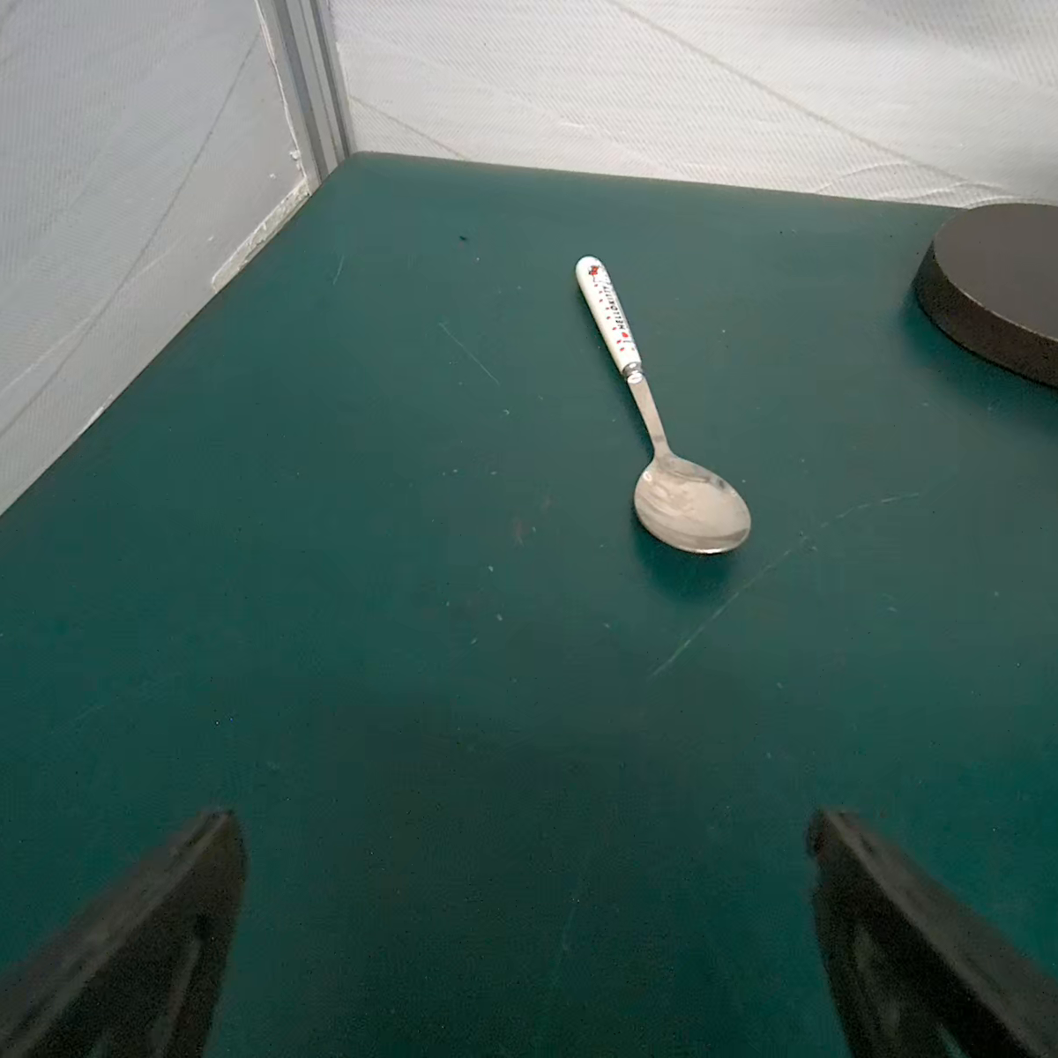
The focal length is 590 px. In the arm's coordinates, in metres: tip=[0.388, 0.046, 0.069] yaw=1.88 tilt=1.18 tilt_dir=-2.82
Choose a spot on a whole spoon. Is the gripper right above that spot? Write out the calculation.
Whole spoon: at (689, 509)
Where the gripper would land: (532, 914)
Gap right in the image ≈ 0.052 m
Gap up in the image ≈ 0.104 m
Image right, in the arm's axes = (cos(yaw), sin(yaw)) = (cos(1.88), sin(1.88)) = (-0.304, 0.953)
Image up, in the arm's axes = (-sin(yaw), cos(yaw)) = (-0.953, -0.304)
Move = gap right * image right + gap up * image up = 0.052 * (-0.304, 0.953) + 0.104 * (-0.953, -0.304) = (-0.115, 0.018) m
New position = tip + move = (0.388, 0.046) + (-0.115, 0.018) = (0.273, 0.064) m
Distance to move = sqrt((-0.115)^2 + 0.018^2) = 0.116 m
Lined up (within 0.02 m)? 0.116 >= 0.02, so no
